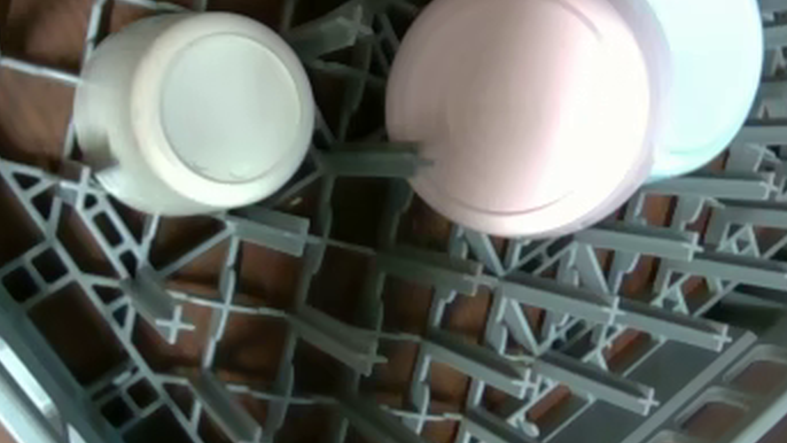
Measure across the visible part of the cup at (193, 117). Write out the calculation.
Physical size ≈ 5.9 cm
Edges: (193, 14), (193, 212)
Size in pixels = 212 − 14 = 198 px
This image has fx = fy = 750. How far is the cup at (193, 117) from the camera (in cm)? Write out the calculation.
Depth = focal length × physical size / size in pixels = 750 × 5.9 / 198 = 22.3 cm
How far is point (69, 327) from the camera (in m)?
0.32
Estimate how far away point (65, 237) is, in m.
0.31
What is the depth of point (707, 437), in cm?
39.3
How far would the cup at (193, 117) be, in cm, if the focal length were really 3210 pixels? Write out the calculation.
Depth = focal length × physical size / size in pixels = 3210 × 5.9 / 198 = 95.7 cm
